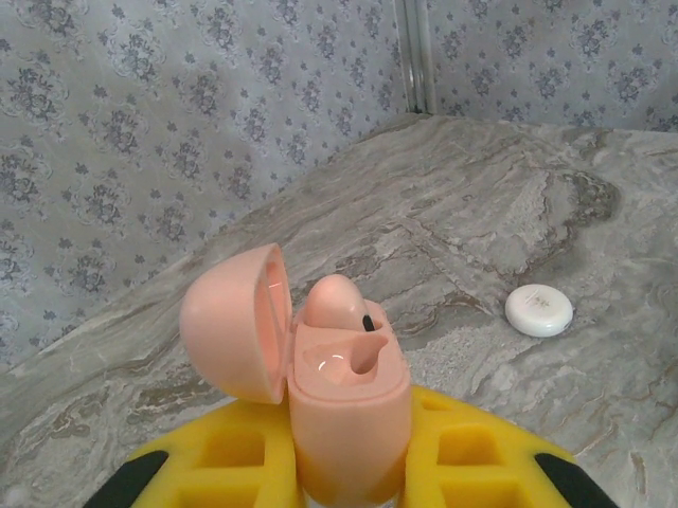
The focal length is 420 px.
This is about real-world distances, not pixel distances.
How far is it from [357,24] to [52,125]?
48.6 centimetres

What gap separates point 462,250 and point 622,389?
0.19 metres

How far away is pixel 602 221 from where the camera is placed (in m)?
0.42

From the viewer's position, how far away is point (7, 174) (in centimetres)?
41.8

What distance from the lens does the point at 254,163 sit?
2.037 ft

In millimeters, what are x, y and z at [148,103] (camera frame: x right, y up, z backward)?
(-234, 182, -494)

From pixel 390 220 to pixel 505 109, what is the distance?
402 mm

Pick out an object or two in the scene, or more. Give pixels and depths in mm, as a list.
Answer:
- salmon-pink charging case (349,407): 59 mm
- case lid (235,323): 64 mm

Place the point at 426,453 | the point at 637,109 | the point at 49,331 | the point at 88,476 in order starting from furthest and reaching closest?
1. the point at 637,109
2. the point at 49,331
3. the point at 88,476
4. the point at 426,453

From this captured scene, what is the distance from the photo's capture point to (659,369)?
284mm

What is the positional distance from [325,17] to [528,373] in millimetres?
592

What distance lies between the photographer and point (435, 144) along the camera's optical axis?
650mm

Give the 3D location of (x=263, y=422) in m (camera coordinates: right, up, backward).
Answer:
(-0.014, -0.028, -0.070)

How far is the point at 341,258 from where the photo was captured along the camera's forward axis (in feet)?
1.53

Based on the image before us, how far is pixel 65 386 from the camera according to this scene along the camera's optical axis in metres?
0.40

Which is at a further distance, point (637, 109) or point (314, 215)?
point (637, 109)

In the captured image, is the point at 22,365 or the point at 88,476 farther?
the point at 22,365

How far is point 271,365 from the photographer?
0.224 feet
